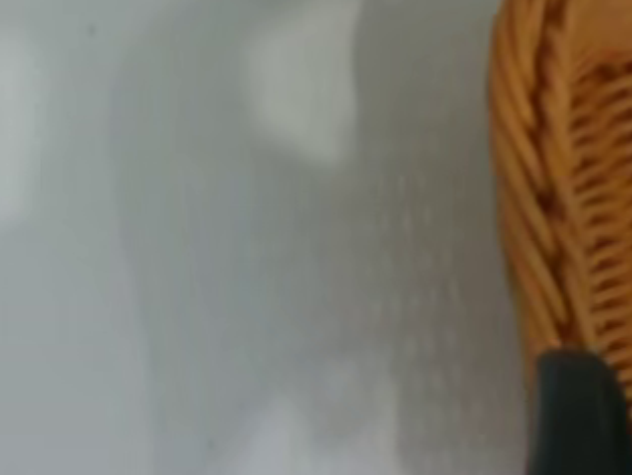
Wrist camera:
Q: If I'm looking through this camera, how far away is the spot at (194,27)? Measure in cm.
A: About 30.3 centimeters.
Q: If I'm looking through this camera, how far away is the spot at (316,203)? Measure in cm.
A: About 31.4 centimeters.
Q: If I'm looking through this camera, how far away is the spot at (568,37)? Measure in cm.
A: About 21.8 centimeters.
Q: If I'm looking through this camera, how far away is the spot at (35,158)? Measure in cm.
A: About 30.2 centimeters.
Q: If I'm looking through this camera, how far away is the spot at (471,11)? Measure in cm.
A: About 31.3 centimeters.
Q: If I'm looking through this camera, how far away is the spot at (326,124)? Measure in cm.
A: About 31.2 centimeters.
